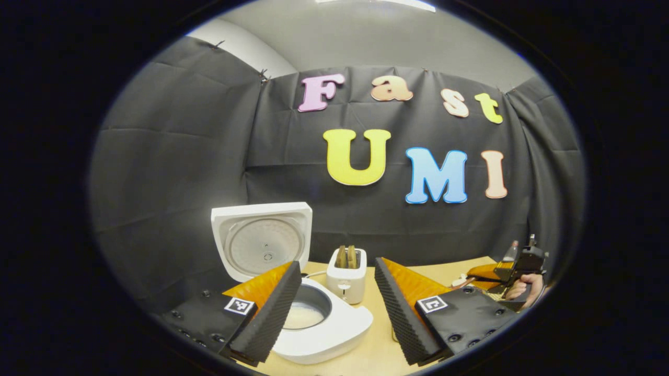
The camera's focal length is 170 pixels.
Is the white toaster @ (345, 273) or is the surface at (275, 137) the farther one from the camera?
surface at (275, 137)

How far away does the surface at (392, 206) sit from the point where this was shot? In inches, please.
32.0

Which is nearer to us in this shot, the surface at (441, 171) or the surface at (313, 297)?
surface at (313, 297)

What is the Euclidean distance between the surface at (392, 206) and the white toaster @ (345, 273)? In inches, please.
18.6

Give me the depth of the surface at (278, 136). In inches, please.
36.0

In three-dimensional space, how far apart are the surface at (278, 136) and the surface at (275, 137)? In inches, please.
0.7

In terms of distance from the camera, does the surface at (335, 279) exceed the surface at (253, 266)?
Yes.

